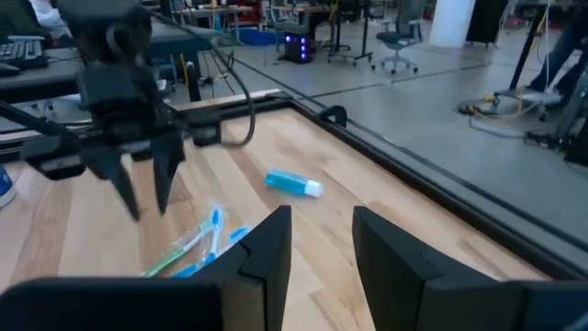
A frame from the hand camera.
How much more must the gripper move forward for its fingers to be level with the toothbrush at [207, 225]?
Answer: 24.9 cm.
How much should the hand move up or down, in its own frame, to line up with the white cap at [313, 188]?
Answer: Down 13.5 cm.
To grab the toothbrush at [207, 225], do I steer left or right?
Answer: Left.
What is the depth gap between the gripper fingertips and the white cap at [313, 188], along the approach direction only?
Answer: 31.9 cm.
